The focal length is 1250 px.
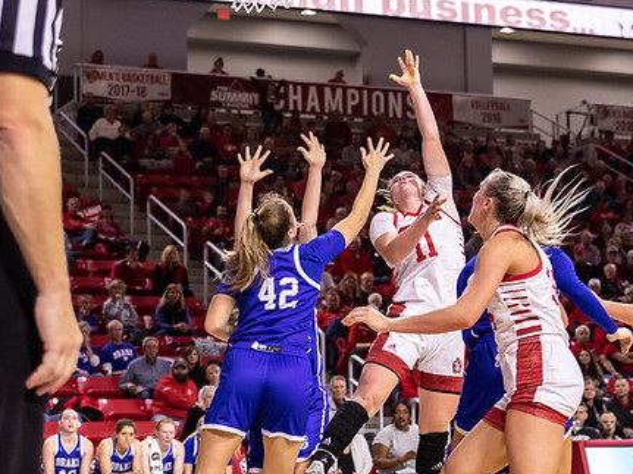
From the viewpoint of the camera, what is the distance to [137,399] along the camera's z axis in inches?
559

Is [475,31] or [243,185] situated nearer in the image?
[243,185]

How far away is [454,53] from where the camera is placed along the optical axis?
27203 millimetres

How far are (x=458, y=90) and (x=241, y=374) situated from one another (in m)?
21.4

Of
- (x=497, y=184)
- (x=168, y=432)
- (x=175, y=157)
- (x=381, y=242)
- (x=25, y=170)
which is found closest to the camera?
(x=25, y=170)

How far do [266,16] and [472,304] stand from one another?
2426 centimetres

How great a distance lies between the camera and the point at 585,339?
16.3m

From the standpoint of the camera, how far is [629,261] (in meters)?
20.3

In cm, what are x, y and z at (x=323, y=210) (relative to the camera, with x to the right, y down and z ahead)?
(12, -43, 2041)

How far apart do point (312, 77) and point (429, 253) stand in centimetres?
2191

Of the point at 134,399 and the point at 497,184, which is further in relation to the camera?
the point at 134,399

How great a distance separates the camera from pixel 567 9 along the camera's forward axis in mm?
25734

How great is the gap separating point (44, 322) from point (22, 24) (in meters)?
0.56

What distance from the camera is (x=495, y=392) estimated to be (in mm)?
6976

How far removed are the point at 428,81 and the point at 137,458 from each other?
52.9ft

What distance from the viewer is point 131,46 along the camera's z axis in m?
24.9

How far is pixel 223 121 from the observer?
81.8 feet

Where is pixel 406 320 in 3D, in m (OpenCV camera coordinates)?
(0.39, 0.36, 5.40)

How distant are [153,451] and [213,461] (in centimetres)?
648

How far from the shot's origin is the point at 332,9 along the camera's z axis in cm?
2335

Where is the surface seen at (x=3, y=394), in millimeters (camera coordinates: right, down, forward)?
(-568, 286, 2299)

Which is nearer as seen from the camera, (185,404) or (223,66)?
(185,404)

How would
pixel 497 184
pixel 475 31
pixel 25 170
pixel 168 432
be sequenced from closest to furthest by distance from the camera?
pixel 25 170
pixel 497 184
pixel 168 432
pixel 475 31
